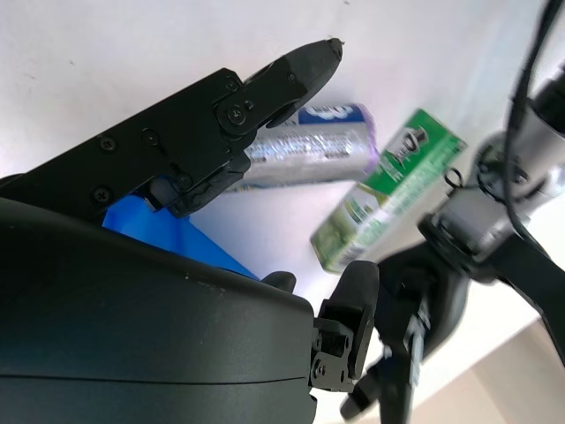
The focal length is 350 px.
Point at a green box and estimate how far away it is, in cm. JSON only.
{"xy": [418, 154], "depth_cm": 23.6}
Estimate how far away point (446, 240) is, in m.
0.250
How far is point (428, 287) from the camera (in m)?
0.255
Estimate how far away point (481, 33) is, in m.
0.215
